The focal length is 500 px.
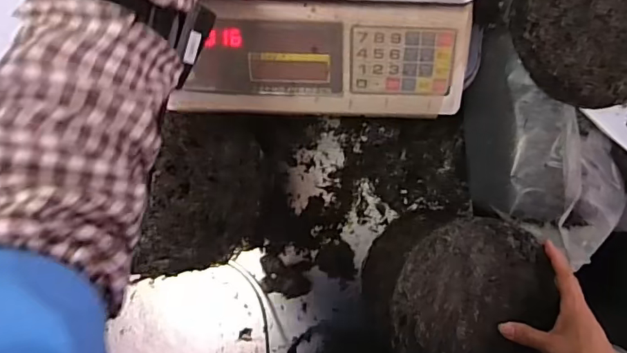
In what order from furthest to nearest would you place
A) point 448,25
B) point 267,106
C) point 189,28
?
1. point 267,106
2. point 448,25
3. point 189,28

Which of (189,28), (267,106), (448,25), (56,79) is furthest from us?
(267,106)

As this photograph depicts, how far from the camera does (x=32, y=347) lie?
0.767 feet

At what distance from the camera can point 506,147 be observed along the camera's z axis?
23.49 inches

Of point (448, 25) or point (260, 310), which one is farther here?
point (260, 310)

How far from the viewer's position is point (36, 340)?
23.6cm

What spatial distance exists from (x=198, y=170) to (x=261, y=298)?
9.73 inches

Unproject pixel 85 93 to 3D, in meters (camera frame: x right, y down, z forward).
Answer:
(-0.132, -0.049, 0.320)

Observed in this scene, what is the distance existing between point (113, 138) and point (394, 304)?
315 millimetres

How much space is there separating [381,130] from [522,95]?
0.674ft

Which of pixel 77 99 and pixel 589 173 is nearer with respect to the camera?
pixel 77 99

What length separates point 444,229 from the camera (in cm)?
52.8

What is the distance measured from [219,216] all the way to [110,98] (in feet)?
0.80

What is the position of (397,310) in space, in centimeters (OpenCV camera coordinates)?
(8.9, 14.0, 51.2)

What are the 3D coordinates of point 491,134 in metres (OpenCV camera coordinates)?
(0.234, -0.055, 0.625)

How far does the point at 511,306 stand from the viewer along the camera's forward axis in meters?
0.53

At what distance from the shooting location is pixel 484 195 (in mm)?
648

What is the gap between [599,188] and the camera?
0.56 m

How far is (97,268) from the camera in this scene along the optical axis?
294 millimetres

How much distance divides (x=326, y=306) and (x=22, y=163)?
505 millimetres

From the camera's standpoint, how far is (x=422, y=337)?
0.52m

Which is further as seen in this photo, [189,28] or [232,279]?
[232,279]

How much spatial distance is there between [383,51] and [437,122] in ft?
0.66
